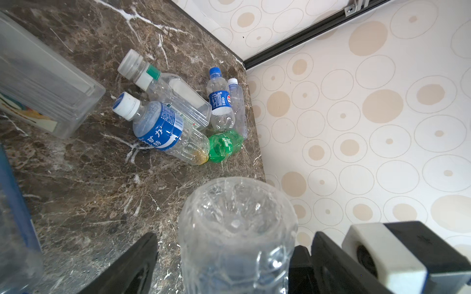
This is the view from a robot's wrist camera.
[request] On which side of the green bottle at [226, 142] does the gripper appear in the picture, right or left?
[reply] right
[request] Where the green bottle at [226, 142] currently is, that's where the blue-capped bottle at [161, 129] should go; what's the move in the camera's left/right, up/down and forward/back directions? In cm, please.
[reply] right by 8.9 centimetres; down by 1.4 centimetres; forward by 14.1 centimetres
